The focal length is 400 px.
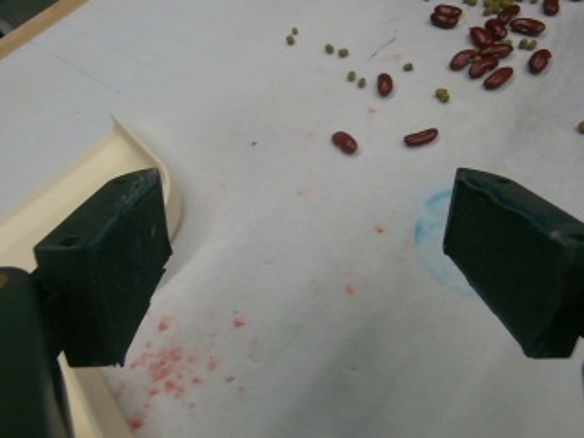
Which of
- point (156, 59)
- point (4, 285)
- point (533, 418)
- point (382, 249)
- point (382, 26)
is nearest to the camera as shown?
point (4, 285)

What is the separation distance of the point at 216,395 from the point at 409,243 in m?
0.093

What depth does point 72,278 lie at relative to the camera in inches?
2.77

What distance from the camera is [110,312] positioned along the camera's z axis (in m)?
0.075

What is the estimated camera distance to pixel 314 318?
0.150 m

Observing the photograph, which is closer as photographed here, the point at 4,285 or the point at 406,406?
the point at 4,285

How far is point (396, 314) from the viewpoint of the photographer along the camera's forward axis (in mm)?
144

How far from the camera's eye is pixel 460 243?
0.097m

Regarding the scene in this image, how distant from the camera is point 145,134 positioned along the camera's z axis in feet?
0.763

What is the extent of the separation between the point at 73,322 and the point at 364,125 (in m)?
0.162

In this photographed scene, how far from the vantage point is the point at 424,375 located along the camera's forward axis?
132mm

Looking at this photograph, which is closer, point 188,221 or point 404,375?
point 404,375

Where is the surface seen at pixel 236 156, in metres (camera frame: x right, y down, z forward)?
(-0.029, -0.033, 0.206)

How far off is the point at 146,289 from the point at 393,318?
90 millimetres

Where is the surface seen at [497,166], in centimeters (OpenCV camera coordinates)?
(8.8, -2.2, 16.9)

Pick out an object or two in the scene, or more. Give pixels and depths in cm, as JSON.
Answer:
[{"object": "cream dustpan", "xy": [10, 241], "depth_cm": 20.3}]

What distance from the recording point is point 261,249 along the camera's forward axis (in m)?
0.171

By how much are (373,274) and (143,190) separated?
0.096 m
